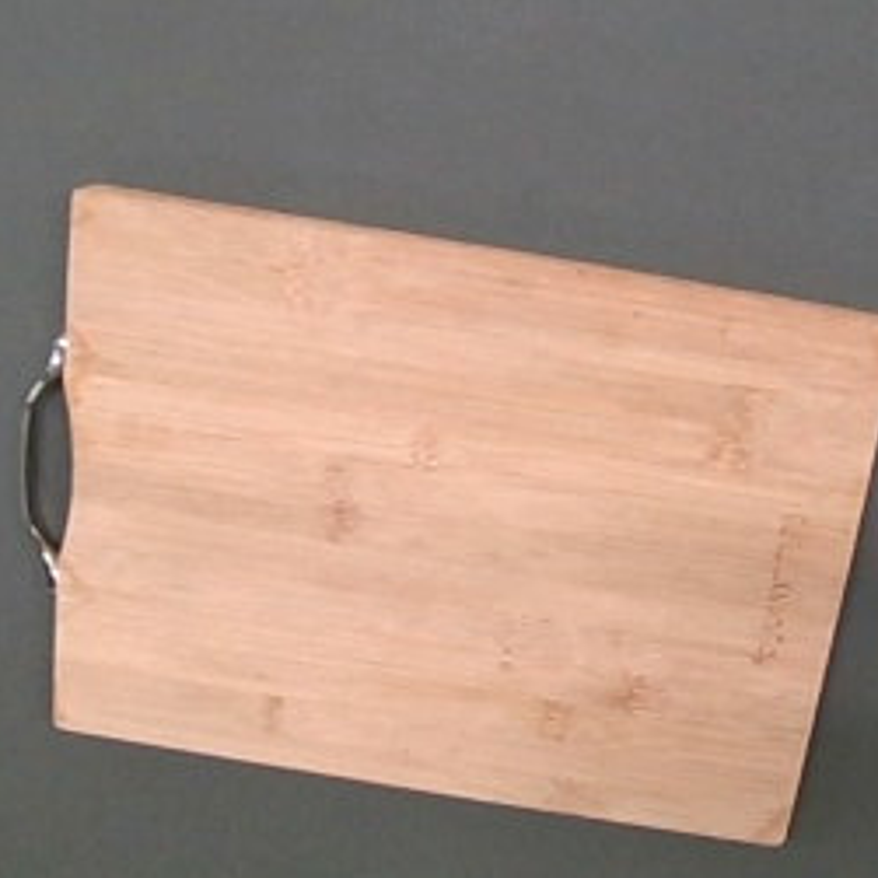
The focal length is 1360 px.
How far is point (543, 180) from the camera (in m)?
0.535
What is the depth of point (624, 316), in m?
0.537
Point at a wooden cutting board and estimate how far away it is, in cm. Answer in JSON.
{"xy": [439, 515], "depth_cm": 56.4}
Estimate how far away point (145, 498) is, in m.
0.567
